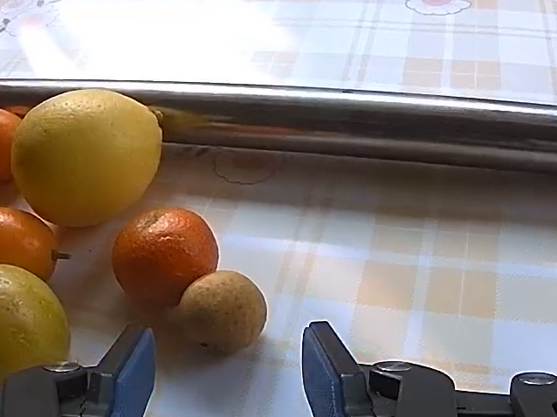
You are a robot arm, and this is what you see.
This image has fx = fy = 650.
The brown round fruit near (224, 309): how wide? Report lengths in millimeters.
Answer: 28mm.
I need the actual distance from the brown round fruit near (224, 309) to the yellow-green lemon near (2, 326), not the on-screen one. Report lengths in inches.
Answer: 2.9in.
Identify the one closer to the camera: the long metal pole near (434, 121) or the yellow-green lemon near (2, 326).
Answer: The yellow-green lemon.
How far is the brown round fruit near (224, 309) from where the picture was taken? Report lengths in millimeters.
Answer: 207mm.
